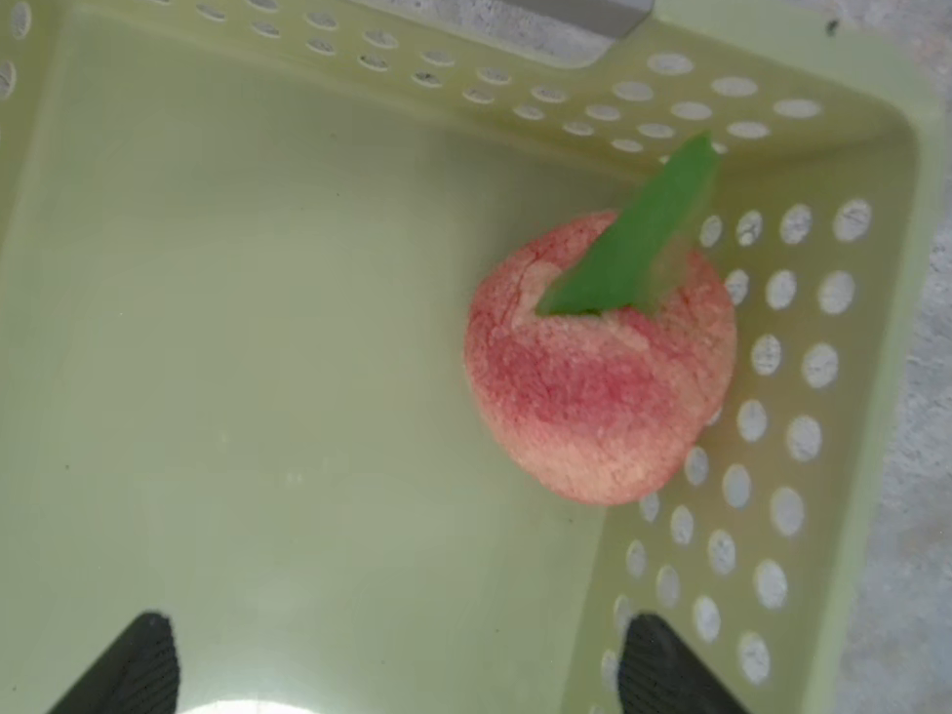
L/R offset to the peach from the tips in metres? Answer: 0.043 meters to the right or so.
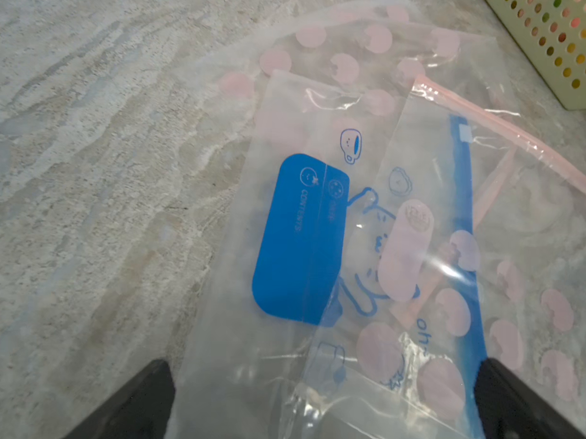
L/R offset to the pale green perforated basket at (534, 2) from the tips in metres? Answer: 0.226 meters to the right or so.
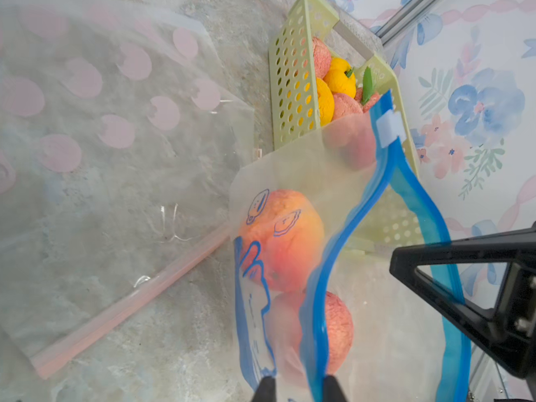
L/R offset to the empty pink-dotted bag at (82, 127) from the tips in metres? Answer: 0.155 meters to the left or so.
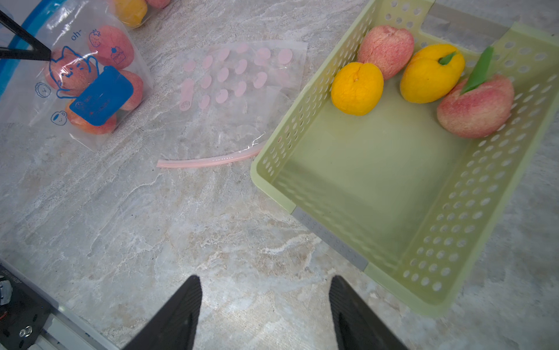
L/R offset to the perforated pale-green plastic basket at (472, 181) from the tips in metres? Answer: 0.232 meters to the right or so.
